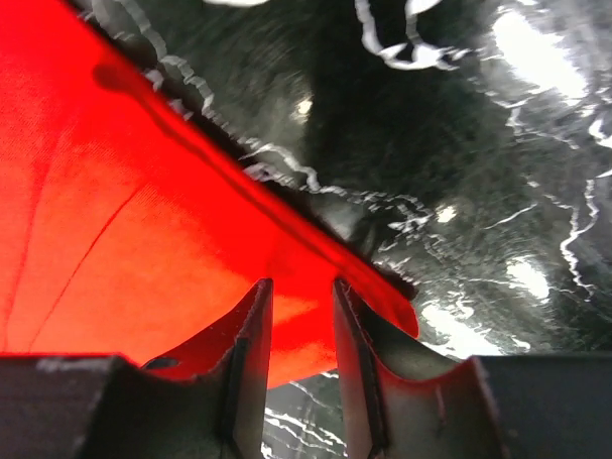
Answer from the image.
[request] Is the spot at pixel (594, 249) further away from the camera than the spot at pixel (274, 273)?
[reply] no
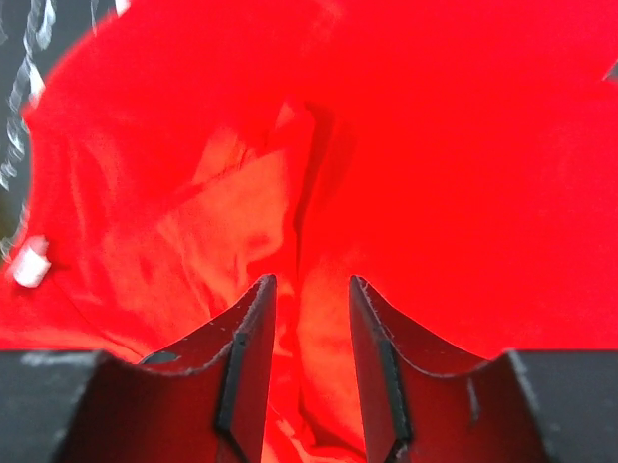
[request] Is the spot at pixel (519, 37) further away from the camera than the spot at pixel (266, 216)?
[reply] no
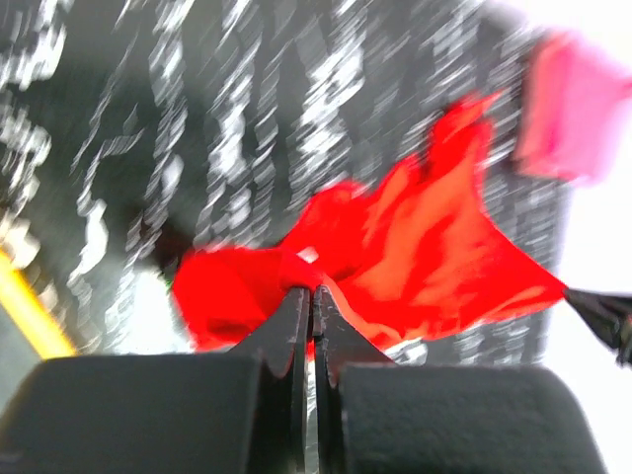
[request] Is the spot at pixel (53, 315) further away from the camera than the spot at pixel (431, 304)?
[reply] no
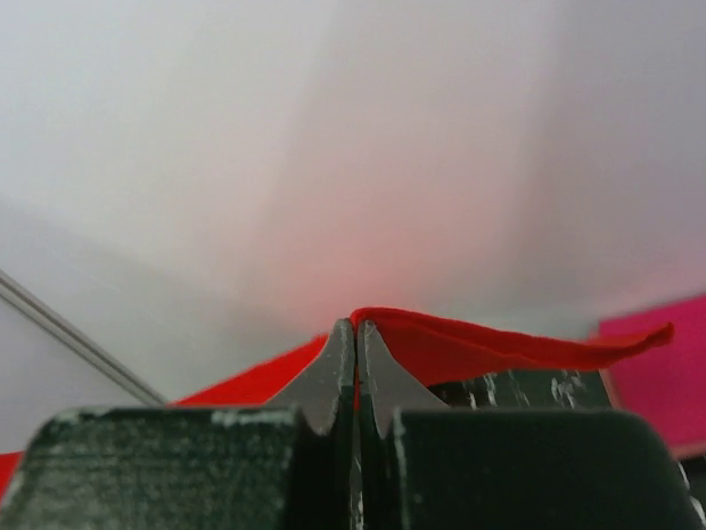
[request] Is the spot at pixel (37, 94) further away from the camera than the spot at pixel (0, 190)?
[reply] no
